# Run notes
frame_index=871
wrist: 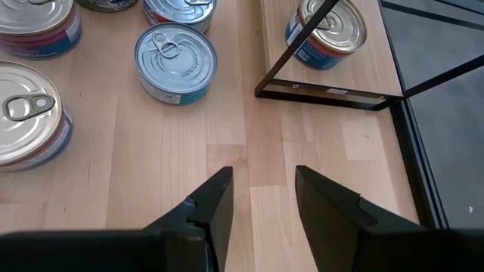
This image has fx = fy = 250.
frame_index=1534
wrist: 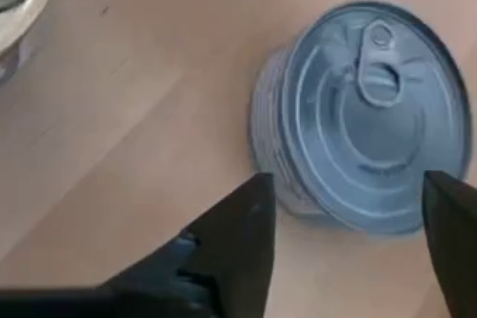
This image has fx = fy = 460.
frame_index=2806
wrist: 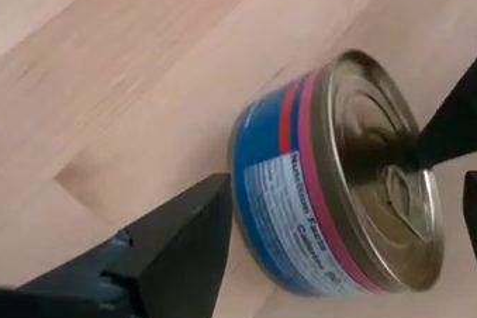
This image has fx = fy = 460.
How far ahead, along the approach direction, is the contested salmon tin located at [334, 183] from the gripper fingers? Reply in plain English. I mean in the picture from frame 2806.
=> The contested salmon tin located at [334, 183] lies ahead of the gripper tips, along the gripper axis, by 1.5 in.
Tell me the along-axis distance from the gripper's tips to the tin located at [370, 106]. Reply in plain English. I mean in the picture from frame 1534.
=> Along where the gripper points, the separation between its tips and the tin located at [370, 106] is 2.4 in.
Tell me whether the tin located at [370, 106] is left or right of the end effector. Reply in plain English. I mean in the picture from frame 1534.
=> Relative to my fingers, the tin located at [370, 106] is on my right.
